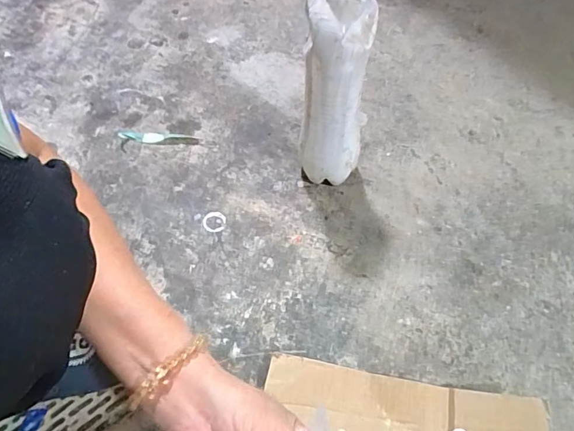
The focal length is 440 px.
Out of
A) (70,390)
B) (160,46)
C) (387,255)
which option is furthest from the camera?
(160,46)

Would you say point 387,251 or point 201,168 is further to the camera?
point 201,168

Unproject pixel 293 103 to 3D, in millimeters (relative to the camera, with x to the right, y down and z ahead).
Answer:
(11, -176, 684)

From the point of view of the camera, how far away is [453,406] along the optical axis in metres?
0.451

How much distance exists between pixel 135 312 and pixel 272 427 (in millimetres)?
116

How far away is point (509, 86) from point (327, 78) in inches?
16.99

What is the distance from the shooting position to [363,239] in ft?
1.850

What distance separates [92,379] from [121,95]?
0.428 m

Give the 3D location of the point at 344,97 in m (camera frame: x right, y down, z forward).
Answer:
(0.062, -0.127, 0.466)

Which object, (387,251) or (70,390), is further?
(387,251)

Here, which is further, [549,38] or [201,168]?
[549,38]

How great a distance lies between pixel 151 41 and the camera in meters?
0.747

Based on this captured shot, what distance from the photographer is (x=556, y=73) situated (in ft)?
2.385

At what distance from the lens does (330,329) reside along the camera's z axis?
0.506 meters

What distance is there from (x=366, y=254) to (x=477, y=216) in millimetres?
165

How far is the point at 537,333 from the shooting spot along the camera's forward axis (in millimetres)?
499

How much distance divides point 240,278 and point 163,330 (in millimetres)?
244

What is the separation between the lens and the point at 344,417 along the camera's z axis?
1.492 ft

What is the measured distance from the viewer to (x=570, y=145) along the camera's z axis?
2.102 feet

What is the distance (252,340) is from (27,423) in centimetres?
23.2

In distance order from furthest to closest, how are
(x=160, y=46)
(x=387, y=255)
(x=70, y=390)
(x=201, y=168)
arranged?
(x=160, y=46)
(x=201, y=168)
(x=387, y=255)
(x=70, y=390)

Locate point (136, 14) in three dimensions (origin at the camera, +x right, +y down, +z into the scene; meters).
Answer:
(-0.263, -0.352, 0.781)

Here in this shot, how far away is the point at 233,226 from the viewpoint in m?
0.574
